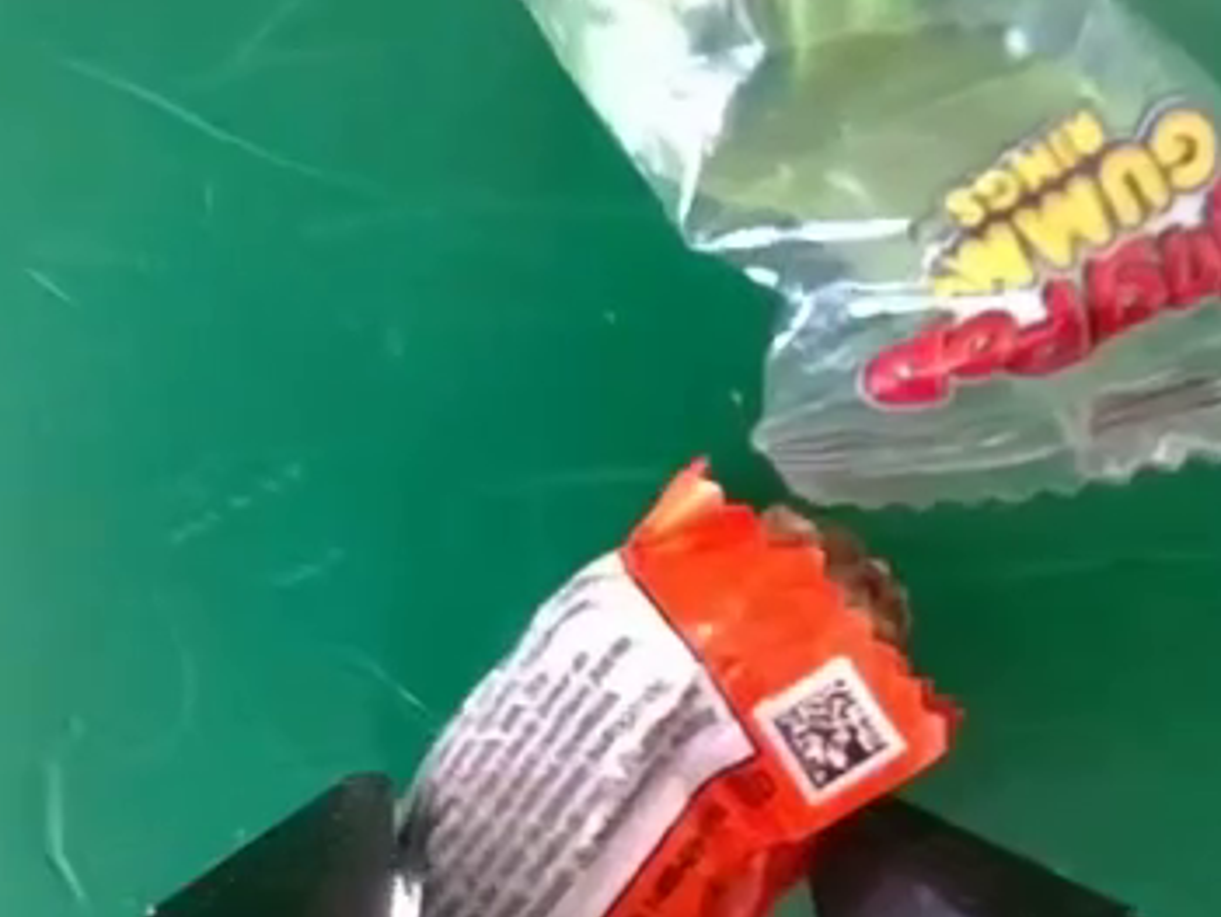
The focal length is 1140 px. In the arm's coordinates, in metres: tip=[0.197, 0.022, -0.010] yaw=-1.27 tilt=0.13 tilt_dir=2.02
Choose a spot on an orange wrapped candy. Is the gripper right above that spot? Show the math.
Orange wrapped candy: at (622, 810)
Where the gripper would land: (610, 826)
Offset right in the image ~ 0.001 m
Offset up in the image ~ 0.011 m
Image right, in the arm's axes = (cos(yaw), sin(yaw)) = (cos(-1.27), sin(-1.27)) = (0.296, -0.955)
Image up, in the arm's axes = (-sin(yaw), cos(yaw)) = (0.955, 0.296)
Move = offset right * image right + offset up * image up = 0.001 * (0.296, -0.955) + 0.011 * (0.955, 0.296) = (0.011, 0.002) m
New position = tip + move = (0.197, 0.022) + (0.011, 0.002) = (0.208, 0.024) m
Length of the move = sqrt(0.011**2 + 0.002**2) = 0.011 m
Lined up (within 0.02 m)? 0.011 < 0.02, so yes
